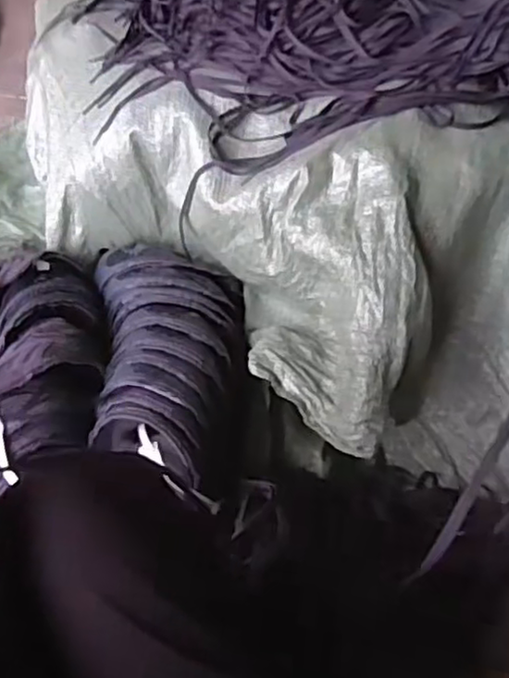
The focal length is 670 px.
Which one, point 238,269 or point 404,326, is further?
point 238,269

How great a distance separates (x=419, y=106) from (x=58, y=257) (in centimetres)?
50.0

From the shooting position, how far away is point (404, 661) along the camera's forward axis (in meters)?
0.758

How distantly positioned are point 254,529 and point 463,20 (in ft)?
2.076

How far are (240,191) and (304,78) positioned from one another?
0.529ft

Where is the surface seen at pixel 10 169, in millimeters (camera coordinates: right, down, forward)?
(-454, -314, 1200)

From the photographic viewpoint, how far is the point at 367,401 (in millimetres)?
754

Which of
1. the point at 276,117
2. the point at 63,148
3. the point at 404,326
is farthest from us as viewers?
the point at 63,148

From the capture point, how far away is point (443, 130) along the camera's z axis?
2.613 feet

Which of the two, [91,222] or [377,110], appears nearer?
[377,110]

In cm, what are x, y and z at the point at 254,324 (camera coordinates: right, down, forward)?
(-0.3, -2.0, 95.8)

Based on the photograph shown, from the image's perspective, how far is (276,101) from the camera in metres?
0.858

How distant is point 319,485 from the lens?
804mm

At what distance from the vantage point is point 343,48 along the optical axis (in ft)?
2.755

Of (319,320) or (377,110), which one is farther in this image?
(319,320)

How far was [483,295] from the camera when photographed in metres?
0.896

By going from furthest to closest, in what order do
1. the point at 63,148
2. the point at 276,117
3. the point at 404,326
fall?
1. the point at 63,148
2. the point at 276,117
3. the point at 404,326

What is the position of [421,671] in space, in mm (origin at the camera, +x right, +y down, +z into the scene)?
(181, 369, 762)

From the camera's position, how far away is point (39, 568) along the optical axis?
40.3 cm

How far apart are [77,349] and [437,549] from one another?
0.484 m

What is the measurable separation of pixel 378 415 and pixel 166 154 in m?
0.432

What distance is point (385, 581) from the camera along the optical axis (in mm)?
773

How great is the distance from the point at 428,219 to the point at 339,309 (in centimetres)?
14.2
